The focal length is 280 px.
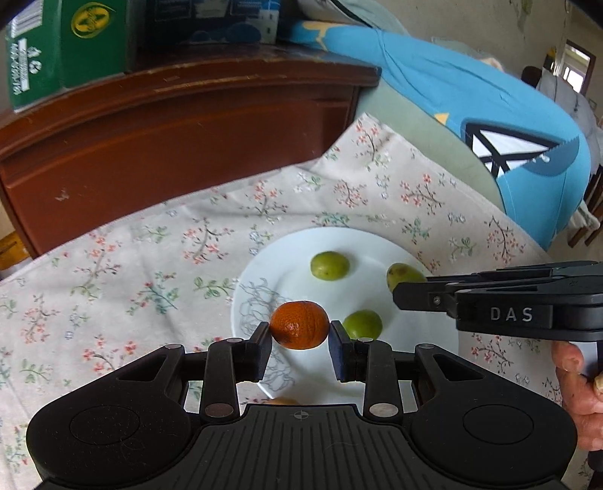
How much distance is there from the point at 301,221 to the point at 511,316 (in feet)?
0.805

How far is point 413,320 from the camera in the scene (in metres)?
0.249

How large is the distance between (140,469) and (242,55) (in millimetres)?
314

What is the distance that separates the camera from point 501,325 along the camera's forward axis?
9.7 centimetres

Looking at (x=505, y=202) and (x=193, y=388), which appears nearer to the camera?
(x=193, y=388)

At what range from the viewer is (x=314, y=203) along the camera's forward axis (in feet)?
1.135

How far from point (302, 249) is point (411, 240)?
145 millimetres

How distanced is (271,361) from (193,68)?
253 millimetres

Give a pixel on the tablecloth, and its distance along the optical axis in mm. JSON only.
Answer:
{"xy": [151, 264], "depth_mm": 249}

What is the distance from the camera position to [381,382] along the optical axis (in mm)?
75

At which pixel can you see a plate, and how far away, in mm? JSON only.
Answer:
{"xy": [407, 339], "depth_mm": 235}

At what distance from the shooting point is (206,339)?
0.701ft

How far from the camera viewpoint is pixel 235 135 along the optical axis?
28.8cm

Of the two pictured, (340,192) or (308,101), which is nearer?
(308,101)

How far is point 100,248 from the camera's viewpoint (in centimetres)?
24.5

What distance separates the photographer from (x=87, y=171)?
203 millimetres

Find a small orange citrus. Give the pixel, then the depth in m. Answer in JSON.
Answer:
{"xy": [300, 325], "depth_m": 0.141}

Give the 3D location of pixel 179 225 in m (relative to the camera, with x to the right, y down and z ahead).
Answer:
(-0.130, -0.037, 0.275)

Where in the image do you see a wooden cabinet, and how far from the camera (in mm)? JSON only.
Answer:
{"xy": [189, 132], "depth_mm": 250}

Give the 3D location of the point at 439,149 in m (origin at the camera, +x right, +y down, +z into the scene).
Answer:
(0.167, -0.135, 0.296)

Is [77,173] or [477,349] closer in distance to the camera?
[77,173]
